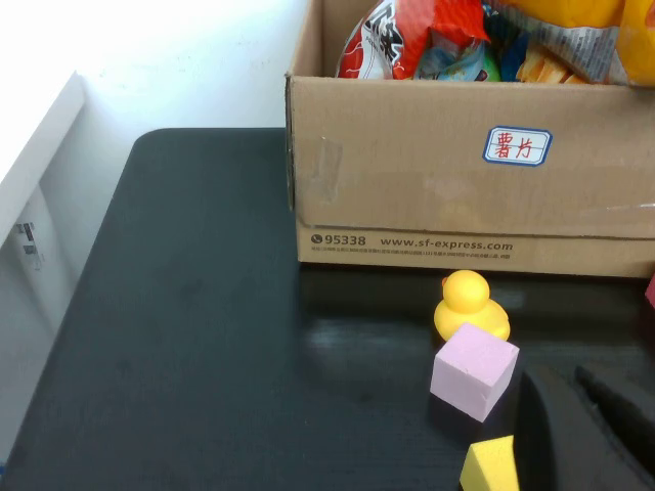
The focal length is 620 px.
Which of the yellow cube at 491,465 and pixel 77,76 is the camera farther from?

pixel 77,76

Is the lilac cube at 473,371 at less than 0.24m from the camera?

No.

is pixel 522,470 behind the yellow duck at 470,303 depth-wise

No.

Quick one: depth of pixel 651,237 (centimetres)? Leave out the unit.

44.2

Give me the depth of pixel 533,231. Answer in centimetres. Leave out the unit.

44.4

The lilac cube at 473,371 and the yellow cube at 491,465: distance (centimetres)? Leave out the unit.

6.1

